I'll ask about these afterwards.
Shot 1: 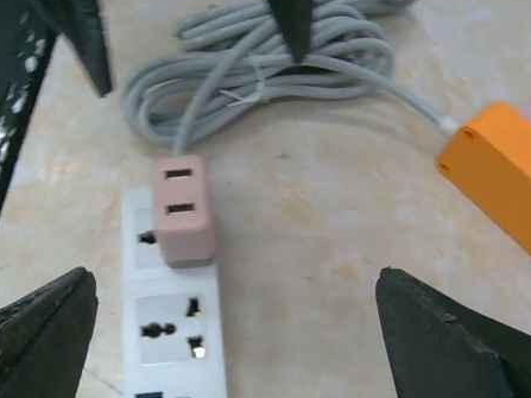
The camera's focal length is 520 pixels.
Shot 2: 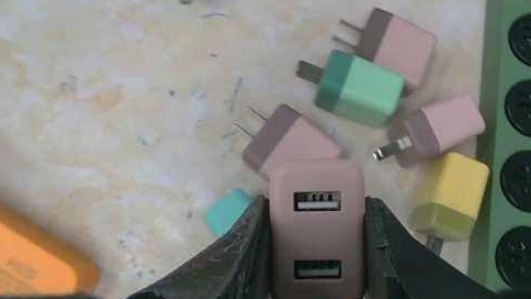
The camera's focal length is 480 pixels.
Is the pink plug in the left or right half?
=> right
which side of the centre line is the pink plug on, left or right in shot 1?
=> left
